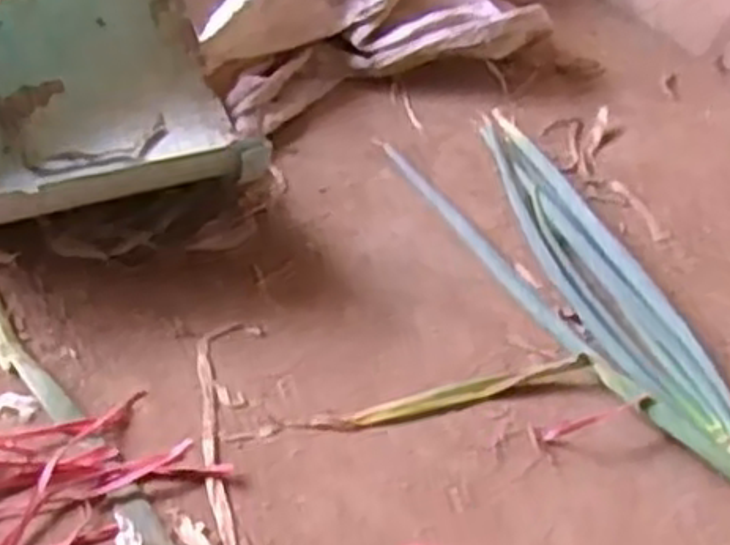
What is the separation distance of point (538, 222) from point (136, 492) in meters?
0.55

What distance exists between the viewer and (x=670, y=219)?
4.028ft

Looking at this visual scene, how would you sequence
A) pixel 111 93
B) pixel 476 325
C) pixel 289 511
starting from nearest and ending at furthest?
pixel 289 511 < pixel 476 325 < pixel 111 93

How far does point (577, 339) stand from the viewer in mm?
1058

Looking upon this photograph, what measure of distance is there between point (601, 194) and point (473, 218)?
0.17 meters

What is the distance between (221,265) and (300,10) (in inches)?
15.62

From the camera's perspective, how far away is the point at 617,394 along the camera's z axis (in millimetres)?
1003

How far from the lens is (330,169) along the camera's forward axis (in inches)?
48.11

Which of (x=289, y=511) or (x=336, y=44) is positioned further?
(x=336, y=44)

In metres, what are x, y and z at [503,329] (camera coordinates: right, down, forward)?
(0.142, 0.060, 1.068)

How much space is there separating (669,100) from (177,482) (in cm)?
87.2

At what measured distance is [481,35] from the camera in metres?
1.33

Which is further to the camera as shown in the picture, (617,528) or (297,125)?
(297,125)

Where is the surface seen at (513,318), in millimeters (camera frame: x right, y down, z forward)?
(152, 49, 1076)

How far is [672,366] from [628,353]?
4.3cm

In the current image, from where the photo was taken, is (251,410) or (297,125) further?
(297,125)

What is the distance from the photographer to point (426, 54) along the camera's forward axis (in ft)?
4.36

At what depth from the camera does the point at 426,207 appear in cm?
117.8

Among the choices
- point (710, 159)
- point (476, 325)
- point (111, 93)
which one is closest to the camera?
point (476, 325)

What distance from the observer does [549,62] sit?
4.632 ft

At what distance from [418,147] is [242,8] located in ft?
0.89

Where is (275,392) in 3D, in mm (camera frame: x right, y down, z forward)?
(-85, 115, 966)

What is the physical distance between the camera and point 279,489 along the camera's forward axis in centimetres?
89.7
